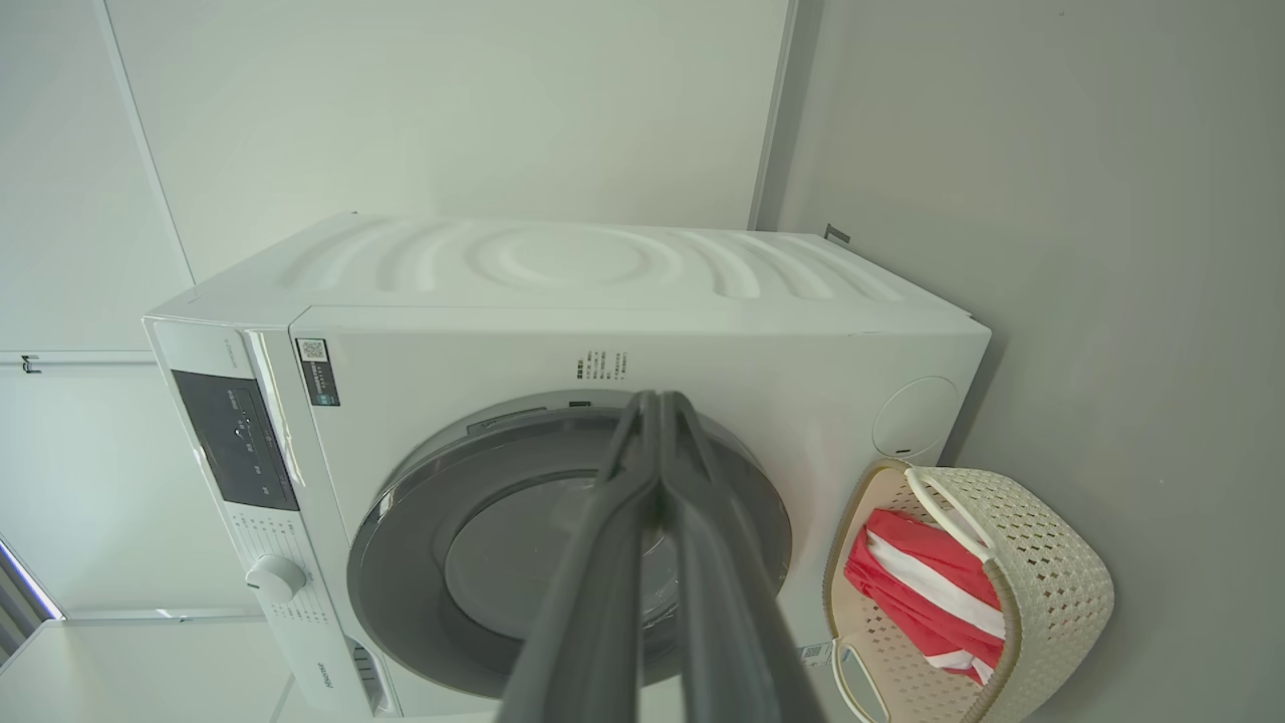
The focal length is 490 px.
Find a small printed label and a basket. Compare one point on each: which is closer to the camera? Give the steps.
Small printed label: at (599, 365), depth ≈ 45.9 cm
Basket: at (1046, 570), depth ≈ 39.5 cm
Comparison: 39.5 < 45.9
Answer: basket
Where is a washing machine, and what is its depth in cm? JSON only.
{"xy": [408, 363], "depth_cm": 44.9}
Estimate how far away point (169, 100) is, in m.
0.830
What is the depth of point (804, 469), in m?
0.541
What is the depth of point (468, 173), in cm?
95.0
